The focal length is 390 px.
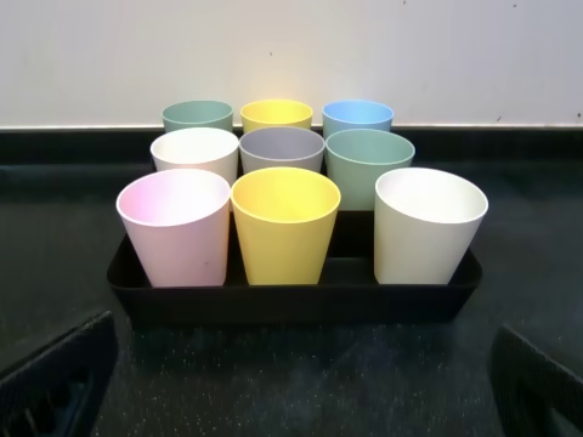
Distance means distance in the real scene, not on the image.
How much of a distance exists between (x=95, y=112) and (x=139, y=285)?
279mm

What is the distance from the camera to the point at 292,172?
28.8cm

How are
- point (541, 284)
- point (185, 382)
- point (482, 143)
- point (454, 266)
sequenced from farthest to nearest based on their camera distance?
point (482, 143)
point (541, 284)
point (454, 266)
point (185, 382)

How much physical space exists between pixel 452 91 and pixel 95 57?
415 millimetres

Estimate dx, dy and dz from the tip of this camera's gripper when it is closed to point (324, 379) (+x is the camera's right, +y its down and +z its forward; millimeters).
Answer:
(23, 65, 151)

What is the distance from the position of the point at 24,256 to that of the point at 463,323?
37.1 centimetres

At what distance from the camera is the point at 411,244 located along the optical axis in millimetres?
260

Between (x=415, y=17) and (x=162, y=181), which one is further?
(x=415, y=17)

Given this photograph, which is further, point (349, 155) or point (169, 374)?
point (349, 155)

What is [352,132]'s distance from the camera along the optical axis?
37.0cm

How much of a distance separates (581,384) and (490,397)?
0.700 ft

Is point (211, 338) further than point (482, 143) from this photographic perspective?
No

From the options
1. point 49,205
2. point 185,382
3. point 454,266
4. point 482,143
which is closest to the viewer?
point 185,382

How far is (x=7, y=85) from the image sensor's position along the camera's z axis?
17.90 inches

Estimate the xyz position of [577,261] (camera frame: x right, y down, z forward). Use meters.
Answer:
(0.256, 0.039, 0.354)

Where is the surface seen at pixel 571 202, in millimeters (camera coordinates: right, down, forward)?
(317, -19, 450)

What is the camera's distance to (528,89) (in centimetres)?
47.2

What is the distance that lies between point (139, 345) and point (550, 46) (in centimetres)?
52.2

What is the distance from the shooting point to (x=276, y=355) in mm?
262

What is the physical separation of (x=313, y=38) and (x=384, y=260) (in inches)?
10.64

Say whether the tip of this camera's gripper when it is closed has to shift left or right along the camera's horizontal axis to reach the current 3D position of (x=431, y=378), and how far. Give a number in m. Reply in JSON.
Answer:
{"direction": "right", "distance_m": 0.091}

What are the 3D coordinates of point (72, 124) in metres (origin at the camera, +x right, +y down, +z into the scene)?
(-0.274, -0.118, 0.484)

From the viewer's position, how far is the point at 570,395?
6.2 centimetres

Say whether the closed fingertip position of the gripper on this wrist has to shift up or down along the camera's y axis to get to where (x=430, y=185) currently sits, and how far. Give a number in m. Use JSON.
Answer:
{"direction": "up", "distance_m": 0.061}

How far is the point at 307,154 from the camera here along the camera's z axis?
37.6 centimetres

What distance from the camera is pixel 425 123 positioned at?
0.49 meters

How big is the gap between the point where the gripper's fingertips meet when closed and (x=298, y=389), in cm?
16.1
